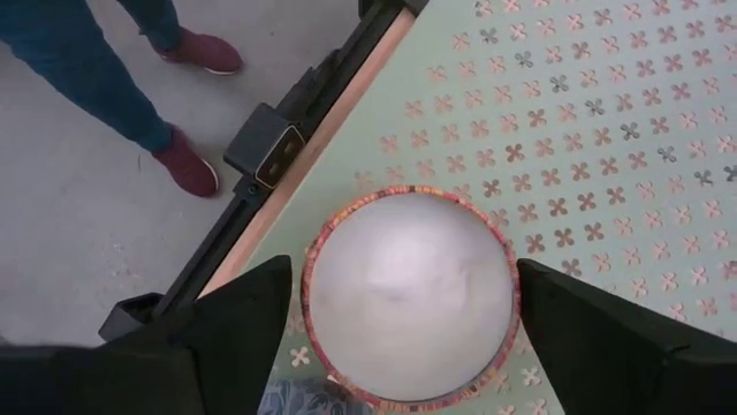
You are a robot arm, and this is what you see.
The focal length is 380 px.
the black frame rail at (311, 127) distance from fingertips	0.205 m.
